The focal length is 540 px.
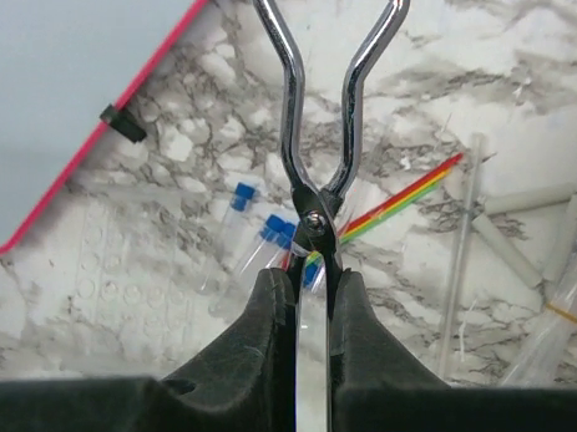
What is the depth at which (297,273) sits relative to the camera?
0.135 m

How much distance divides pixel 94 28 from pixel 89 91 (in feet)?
0.145

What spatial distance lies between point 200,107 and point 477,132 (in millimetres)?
205

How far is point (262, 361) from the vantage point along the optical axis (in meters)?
0.085

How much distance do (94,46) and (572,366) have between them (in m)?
0.379

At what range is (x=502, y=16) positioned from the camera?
0.348m

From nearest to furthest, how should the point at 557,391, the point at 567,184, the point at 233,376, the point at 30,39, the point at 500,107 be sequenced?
the point at 557,391 → the point at 233,376 → the point at 567,184 → the point at 500,107 → the point at 30,39

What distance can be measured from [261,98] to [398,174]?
0.384ft

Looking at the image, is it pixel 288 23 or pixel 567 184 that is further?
pixel 288 23

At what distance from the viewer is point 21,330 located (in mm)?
447

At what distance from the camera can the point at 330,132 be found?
379mm

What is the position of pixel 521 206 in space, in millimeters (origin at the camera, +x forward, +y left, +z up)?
(328, -147, 6)

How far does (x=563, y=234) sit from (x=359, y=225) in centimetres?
12.9

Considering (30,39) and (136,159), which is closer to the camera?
(30,39)

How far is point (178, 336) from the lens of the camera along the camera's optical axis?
15.77 inches

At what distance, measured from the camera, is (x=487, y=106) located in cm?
34.5

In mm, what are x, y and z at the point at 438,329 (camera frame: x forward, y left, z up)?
(341, -97, -73)

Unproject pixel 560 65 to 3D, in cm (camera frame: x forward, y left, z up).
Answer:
(33.3, -17.6, 9.8)

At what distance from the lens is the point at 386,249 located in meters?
0.358

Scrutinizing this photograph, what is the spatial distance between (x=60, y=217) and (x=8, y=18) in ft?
0.498

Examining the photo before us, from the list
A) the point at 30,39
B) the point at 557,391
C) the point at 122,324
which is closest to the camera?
the point at 557,391

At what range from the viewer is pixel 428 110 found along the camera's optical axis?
358mm

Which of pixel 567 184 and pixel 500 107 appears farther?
pixel 500 107
